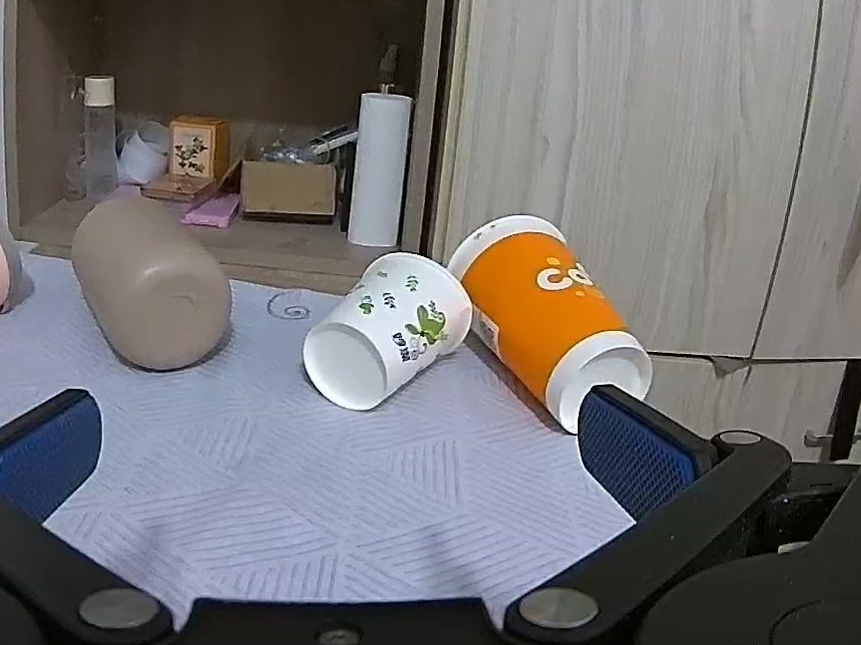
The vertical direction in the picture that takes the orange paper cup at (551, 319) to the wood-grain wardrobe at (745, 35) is up.
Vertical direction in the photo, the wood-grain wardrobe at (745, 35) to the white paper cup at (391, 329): down.
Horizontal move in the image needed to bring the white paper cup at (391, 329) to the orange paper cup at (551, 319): right.
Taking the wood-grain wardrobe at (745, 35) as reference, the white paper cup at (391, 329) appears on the left side in the photo.
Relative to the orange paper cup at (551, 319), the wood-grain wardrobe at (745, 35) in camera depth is farther.
